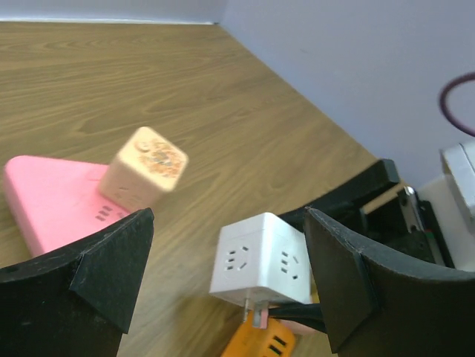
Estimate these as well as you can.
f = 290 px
1. How far laterally do the gripper fingers have to travel to be aligned with the adapter @ (58, 207)? Answer in a sentence.
To be in line with the adapter @ (58, 207), the fingertips should slide 5.8 in to the left.
2. how far the white plastic cube plug @ (261, 262) from gripper fingers
Answer in a sentence.
Measured at the fingertips, my distance to the white plastic cube plug @ (261, 262) is 2.8 in.
3. With respect to the gripper, is the beige cube @ (147, 167) located on the left or on the right? Answer in a sentence.
The side of the gripper that the beige cube @ (147, 167) is on is the left.
4. How far is the adapter @ (58, 207) from me, looking through this camera? Answer in a sentence.
Along the camera's viewing axis, the adapter @ (58, 207) is 9.6 in out.
